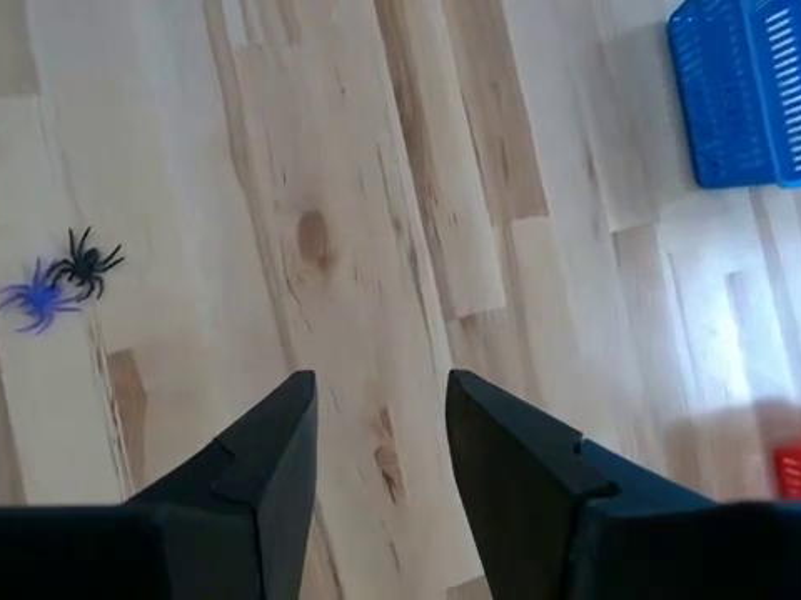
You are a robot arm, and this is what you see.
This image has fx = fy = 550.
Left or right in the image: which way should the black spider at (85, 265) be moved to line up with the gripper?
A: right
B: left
A: right
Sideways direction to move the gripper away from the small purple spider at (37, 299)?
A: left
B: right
B: right
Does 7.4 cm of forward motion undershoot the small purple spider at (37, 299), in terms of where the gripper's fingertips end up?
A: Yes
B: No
A: Yes
